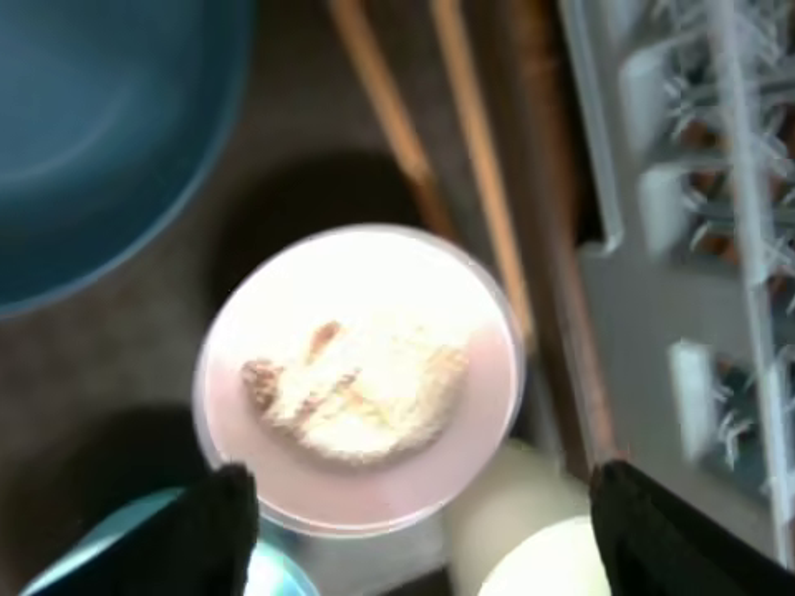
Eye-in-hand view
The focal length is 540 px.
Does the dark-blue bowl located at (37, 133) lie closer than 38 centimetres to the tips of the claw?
yes
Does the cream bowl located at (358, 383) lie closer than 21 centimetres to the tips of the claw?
yes
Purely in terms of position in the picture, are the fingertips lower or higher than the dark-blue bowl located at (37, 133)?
lower
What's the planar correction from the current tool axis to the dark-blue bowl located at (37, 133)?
14.1 centimetres to the left and 4.1 centimetres up
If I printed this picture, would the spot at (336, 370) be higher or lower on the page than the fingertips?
higher
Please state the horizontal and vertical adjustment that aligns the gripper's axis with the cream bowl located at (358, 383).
2.7 centimetres to the left and 6.7 centimetres down
